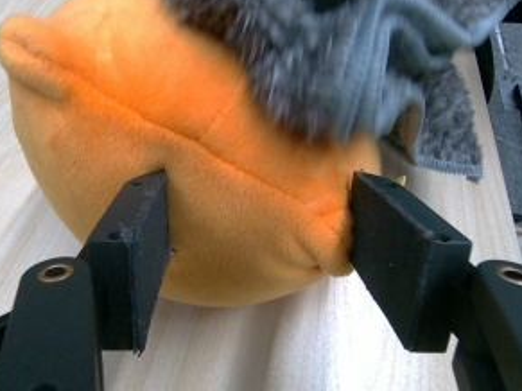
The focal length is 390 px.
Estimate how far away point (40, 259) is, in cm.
16.9
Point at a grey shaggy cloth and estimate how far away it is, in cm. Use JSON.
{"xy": [348, 67], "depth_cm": 9.0}
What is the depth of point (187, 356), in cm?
14.7
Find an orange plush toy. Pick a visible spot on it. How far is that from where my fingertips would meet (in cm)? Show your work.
Where the fingertips would meet: at (257, 201), depth ≈ 11.4 cm
Orange plush toy: at (135, 106), depth ≈ 8.8 cm
Forward = object depth - fingertip depth = 8.8 - 11.4 = -2.6 cm
Right of the fingertips ≈ -3.0 cm
Down from the fingertips ≈ -2.3 cm
Straight-line distance = √(forward² + right² + down²) = √((-2.6)² + (-3.0)² + (-2.3)²) = 4.6 cm
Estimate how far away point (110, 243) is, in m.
0.067
